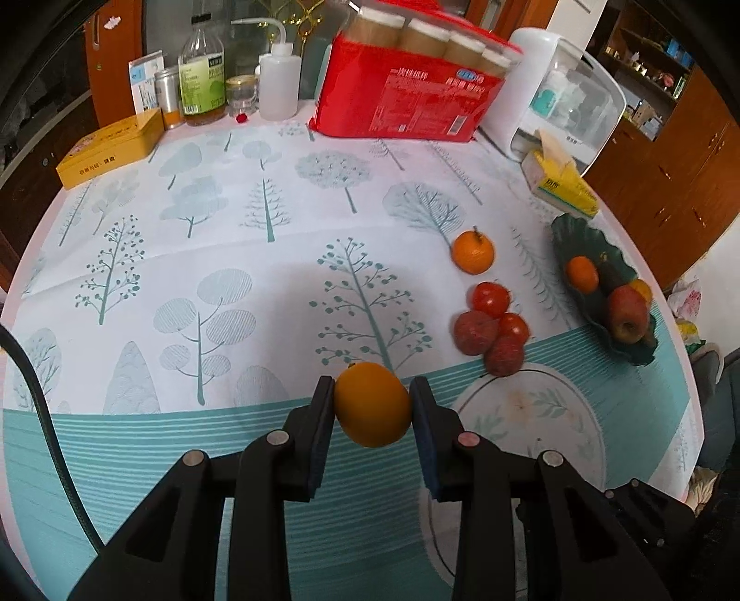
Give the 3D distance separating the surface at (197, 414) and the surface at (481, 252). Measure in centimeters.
24.7 centimeters
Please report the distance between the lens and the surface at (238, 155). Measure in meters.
0.282 meters
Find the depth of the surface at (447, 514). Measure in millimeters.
146 millimeters
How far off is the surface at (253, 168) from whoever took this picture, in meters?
0.271 meters
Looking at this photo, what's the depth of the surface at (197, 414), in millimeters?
147 millimeters
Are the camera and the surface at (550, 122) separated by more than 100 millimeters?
Yes
